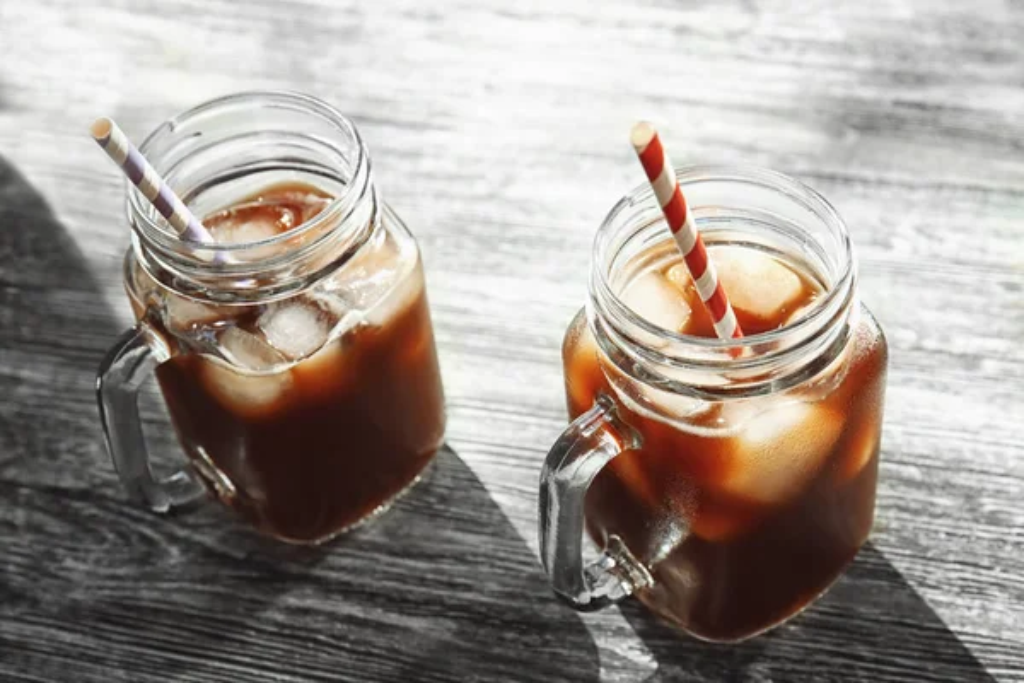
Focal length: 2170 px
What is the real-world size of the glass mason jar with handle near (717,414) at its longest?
Measured end to end, the glass mason jar with handle near (717,414) is approximately 12.5 centimeters.
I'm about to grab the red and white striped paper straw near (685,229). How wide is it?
The breadth of the red and white striped paper straw near (685,229) is about 0.6 centimeters.
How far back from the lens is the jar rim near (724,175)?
The camera sees the jar rim near (724,175) at a depth of 60.3 centimeters.
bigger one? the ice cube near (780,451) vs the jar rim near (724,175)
When sizing up the ice cube near (780,451) and the jar rim near (724,175), the larger one is the jar rim.
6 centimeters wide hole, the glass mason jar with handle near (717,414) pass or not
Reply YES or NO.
NO
